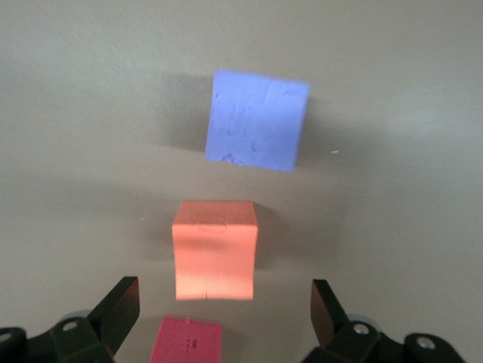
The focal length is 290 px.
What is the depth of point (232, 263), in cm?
22.1
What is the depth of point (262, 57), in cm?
23.4
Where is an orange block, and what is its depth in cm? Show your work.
Location: (215, 249)
Edge pixels: (215, 201), (215, 299)
Apparent size = 299 - 201 = 98 px
Real size ≈ 8.0 cm
Distance from the camera = focal length · real size / apparent size = 290 · 8.0 / 98 = 23.7 cm
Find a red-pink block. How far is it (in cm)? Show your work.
Location: (188, 342)
Edge pixels: (156, 339), (221, 339)
Apparent size = 221 - 156 = 65 px
Real size ≈ 6.1 cm
Distance from the camera = focal length · real size / apparent size = 290 · 6.1 / 65 = 27.2 cm
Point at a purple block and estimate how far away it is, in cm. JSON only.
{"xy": [258, 119], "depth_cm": 19.1}
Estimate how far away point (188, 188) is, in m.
0.259
